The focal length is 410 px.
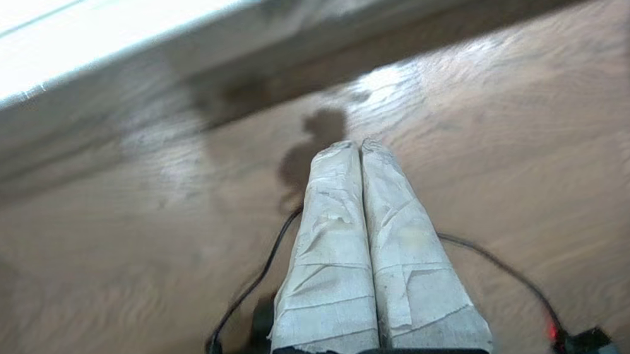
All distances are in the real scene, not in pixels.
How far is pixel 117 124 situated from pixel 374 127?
1.593 ft

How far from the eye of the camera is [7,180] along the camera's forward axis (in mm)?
817

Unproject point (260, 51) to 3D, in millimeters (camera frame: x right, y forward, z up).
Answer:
(-97, 717, 222)

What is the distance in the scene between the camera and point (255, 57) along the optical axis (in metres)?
0.720

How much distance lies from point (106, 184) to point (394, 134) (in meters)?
0.566

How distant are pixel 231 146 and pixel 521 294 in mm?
631

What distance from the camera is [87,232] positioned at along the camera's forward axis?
0.828m

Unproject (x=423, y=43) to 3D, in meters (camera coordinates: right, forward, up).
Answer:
(0.186, 0.690, 0.230)

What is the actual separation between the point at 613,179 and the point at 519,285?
25.8cm

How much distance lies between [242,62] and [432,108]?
0.348 meters

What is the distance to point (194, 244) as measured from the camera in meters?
0.814

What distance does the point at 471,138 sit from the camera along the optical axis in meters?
0.719

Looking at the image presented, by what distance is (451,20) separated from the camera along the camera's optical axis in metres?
0.678

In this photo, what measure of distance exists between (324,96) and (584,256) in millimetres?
575

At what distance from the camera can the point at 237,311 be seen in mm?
842

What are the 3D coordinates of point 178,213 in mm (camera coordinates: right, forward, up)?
(-271, 802, -73)

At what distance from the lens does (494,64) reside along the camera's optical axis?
687 millimetres

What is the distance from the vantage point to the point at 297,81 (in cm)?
72.4
